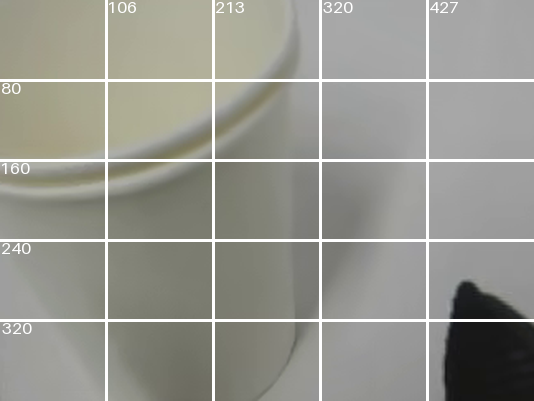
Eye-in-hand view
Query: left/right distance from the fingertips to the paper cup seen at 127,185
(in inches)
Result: Should be 0.6 in left.
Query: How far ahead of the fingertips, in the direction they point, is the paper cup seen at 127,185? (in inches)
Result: Close to 0.7 in.
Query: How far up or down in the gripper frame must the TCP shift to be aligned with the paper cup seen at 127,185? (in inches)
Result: That's 0.7 in up, gripper frame.
